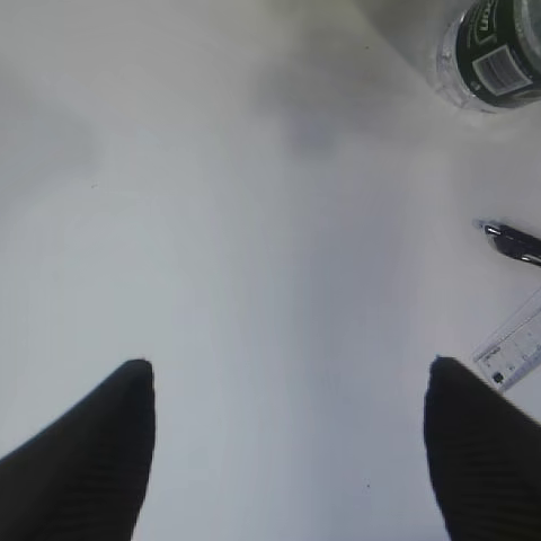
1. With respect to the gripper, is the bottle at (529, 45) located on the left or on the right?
Right.
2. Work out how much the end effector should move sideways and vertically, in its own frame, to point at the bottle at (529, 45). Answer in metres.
Right by 0.100 metres, up by 0.069 metres.
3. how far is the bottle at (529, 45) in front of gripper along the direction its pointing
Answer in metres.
Roughly 0.148 metres.
